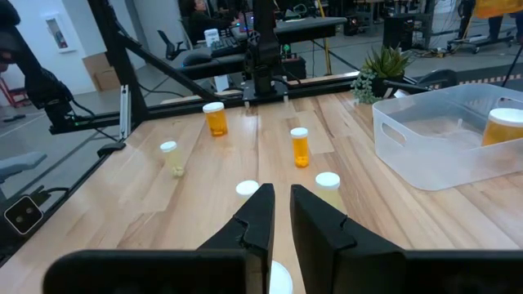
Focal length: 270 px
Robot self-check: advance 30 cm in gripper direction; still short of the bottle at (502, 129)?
no
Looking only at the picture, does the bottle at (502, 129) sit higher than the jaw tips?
yes
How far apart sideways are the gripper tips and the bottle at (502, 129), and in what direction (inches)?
12 in right
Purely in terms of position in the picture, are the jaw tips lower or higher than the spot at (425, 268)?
higher
